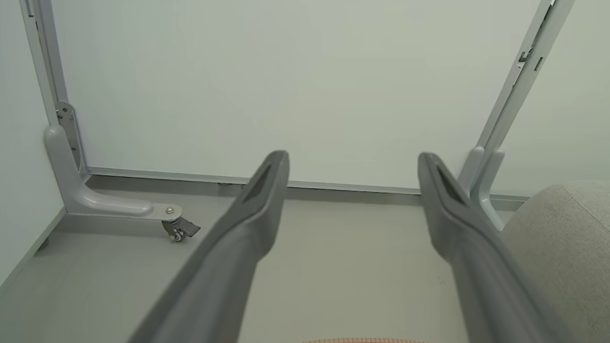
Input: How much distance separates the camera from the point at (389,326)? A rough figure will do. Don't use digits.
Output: Sixty-four centimetres
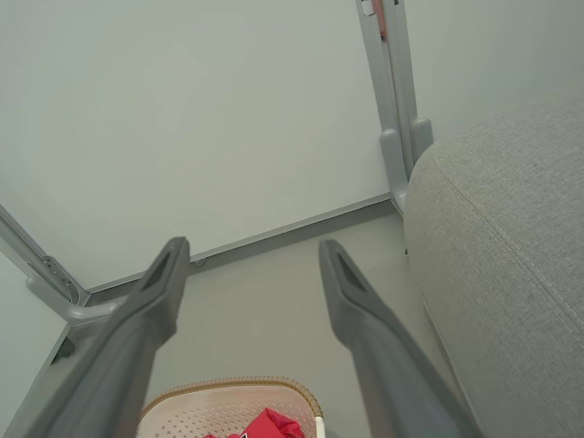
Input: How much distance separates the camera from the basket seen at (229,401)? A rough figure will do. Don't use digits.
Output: Forty-eight centimetres
